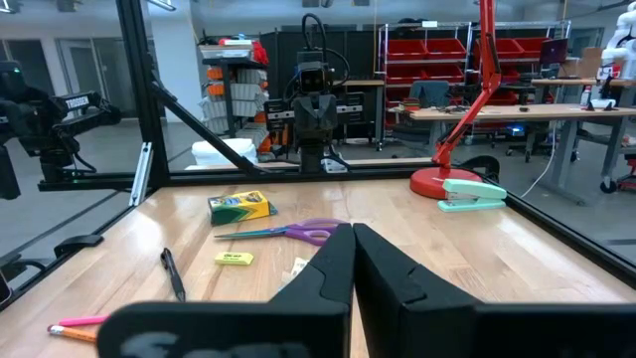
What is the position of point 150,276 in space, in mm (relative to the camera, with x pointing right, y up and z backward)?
(-222, -126, -417)

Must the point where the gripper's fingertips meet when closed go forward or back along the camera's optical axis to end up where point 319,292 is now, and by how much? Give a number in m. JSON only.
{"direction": "back", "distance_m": 0.048}

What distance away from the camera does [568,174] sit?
10.441ft

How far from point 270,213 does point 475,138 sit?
457.1 centimetres

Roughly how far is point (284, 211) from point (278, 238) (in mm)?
105

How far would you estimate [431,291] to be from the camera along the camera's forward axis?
0.06 metres

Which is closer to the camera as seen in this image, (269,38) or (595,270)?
(595,270)

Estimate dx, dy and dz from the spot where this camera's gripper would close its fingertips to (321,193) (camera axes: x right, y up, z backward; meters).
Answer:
(-0.008, -0.009, -0.584)

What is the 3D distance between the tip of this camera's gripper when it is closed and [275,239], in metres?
0.41

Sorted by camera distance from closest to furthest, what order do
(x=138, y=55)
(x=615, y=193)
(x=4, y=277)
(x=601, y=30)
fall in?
(x=4, y=277)
(x=138, y=55)
(x=615, y=193)
(x=601, y=30)

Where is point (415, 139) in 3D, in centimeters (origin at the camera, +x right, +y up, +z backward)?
(101.0, 43.3, -338.6)

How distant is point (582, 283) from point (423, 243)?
7.47 inches

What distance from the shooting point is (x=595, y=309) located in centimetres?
3.5

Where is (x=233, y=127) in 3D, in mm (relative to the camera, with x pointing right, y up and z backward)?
(-724, 440, -2666)

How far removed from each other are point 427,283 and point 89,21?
634.1 centimetres

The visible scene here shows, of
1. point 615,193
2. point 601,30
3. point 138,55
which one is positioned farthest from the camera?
point 601,30

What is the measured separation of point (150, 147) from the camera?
0.71 metres

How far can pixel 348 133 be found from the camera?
4355mm

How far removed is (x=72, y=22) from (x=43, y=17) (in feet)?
1.27

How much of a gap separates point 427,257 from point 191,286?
12.37 inches

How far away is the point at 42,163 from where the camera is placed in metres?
0.72

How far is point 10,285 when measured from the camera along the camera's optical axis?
0.40 meters

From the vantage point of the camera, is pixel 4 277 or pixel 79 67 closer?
pixel 4 277

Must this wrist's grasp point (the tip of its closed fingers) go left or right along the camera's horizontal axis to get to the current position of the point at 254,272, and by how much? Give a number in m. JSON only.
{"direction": "left", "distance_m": 0.096}

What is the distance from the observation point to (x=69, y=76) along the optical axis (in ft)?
16.28

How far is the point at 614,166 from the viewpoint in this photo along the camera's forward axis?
110.20 inches

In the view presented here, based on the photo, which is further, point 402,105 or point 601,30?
point 601,30
